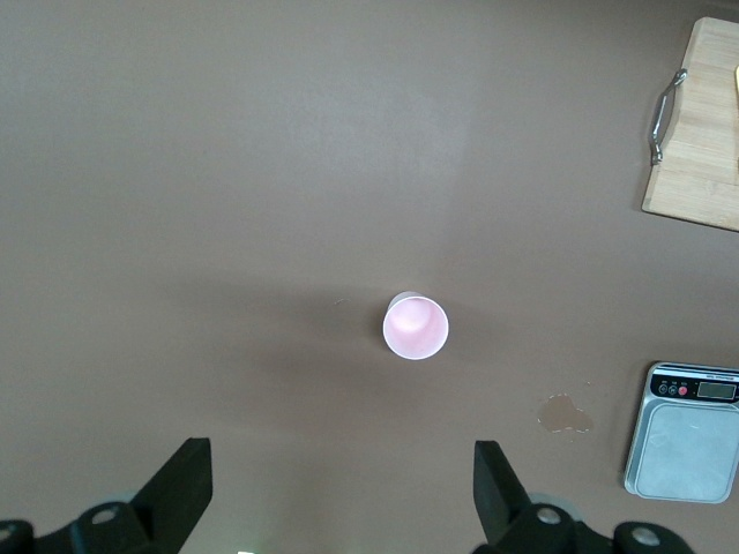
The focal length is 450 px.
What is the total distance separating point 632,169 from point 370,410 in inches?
18.98

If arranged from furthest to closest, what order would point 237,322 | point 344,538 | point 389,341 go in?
1. point 344,538
2. point 237,322
3. point 389,341

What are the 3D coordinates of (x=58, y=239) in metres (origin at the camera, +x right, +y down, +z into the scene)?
(-0.405, -0.055, 0.571)

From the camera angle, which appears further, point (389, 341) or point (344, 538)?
point (344, 538)

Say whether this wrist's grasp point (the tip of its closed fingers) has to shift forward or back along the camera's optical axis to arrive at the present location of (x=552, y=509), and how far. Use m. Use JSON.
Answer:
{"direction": "back", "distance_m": 0.060}

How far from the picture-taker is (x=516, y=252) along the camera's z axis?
1.975ft

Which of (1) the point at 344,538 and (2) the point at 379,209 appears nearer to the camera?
(2) the point at 379,209

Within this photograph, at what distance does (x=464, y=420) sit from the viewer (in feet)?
2.10

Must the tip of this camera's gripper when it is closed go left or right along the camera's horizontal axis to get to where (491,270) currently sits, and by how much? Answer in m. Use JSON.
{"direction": "right", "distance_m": 0.170}

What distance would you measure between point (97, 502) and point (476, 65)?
792 mm

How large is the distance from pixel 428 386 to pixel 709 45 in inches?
22.37

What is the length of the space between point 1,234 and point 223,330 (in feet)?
0.99

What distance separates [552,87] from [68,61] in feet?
1.96

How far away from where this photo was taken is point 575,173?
23.13 inches

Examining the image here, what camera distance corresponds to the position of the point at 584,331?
625mm

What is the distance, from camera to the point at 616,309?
62.2cm

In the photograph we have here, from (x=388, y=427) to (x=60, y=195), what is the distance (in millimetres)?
529

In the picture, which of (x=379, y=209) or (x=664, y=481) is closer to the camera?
(x=379, y=209)

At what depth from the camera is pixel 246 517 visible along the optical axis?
64.9cm

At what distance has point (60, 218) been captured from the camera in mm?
567

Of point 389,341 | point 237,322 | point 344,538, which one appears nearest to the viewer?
point 389,341

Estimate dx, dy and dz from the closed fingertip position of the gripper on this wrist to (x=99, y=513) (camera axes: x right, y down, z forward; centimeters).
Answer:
(-5.5, -0.7, -5.8)

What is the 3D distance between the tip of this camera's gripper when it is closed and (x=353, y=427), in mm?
491

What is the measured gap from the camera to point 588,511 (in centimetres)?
67.3

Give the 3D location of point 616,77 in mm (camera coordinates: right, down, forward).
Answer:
(312, -262, 569)

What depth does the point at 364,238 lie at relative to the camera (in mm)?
589

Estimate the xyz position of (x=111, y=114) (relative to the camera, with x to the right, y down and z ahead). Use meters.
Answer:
(-0.324, -0.207, 0.549)
